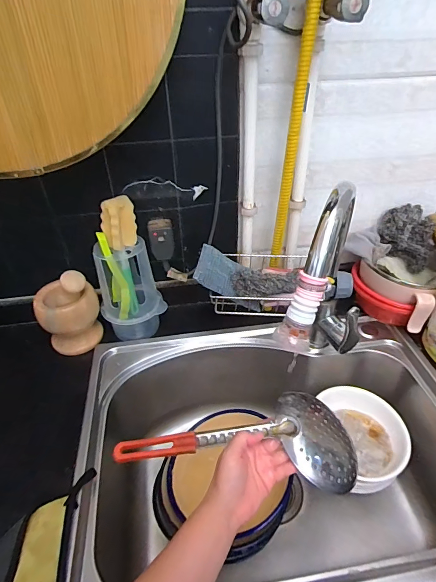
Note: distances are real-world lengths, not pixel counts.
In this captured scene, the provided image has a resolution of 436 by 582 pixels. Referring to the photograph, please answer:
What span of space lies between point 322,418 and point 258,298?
0.191 m

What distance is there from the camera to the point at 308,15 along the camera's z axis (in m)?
0.447

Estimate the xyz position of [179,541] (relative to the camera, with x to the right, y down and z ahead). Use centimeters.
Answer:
(-4.1, 26.4, 38.2)

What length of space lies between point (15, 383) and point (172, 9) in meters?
0.661

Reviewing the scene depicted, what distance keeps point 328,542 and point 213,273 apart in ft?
1.534

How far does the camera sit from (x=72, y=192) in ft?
2.223

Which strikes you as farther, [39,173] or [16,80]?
[39,173]

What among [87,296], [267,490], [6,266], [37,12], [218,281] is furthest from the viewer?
[6,266]

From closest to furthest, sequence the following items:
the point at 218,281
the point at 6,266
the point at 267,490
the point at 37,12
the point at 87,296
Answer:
1. the point at 37,12
2. the point at 267,490
3. the point at 218,281
4. the point at 87,296
5. the point at 6,266

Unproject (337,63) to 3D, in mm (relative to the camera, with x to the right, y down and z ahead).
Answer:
(183, -347, 551)

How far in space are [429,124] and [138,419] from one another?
72.1cm

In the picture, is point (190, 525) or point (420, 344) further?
point (420, 344)

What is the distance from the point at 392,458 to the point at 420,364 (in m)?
0.164

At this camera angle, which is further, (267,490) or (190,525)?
(267,490)

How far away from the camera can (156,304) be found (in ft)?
2.229

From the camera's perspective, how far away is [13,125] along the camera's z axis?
0.424 m

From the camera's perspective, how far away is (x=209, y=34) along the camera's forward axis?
49.7 cm

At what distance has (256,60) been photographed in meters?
0.510

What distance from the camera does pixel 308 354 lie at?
69.0cm

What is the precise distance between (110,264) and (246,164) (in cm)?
27.9

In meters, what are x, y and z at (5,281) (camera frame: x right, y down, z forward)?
(-0.403, -0.019, 0.686)

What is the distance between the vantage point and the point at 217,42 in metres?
0.507

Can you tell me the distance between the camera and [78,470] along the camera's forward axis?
49.6cm
